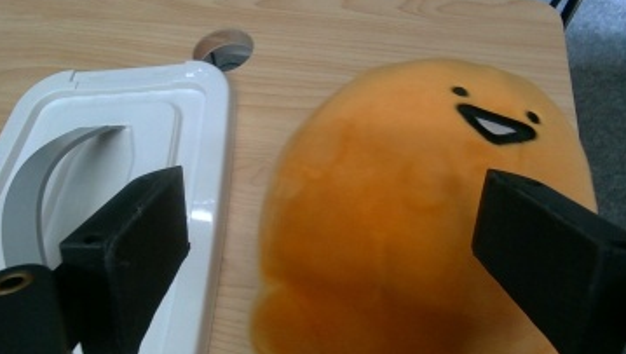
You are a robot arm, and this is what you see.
As for the surface at 74,154 and the surface at 614,274, the farther away is the surface at 74,154.
Out of the surface at 183,51 and the surface at 529,271, the one further from the camera is the surface at 183,51.
Depth-wise, the surface at 211,156 exceeds the surface at 91,337 by 17.2 centimetres.
The distance from the surface at 529,271 to the surface at 91,337 is 8.5 centimetres.
The surface at 593,40 has a depth from the camera of 107.7 centimetres.
